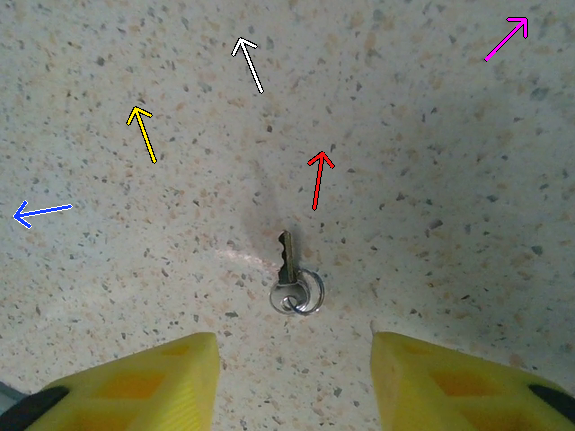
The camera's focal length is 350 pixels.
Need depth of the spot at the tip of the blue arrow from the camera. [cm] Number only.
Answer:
18
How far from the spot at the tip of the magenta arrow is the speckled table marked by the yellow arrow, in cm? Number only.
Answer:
13
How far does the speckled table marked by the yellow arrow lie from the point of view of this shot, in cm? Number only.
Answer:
13
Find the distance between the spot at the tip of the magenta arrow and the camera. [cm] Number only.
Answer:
8
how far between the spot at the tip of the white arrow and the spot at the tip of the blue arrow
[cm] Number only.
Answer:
15
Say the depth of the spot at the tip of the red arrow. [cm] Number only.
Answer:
11
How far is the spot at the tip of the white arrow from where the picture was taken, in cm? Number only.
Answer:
11
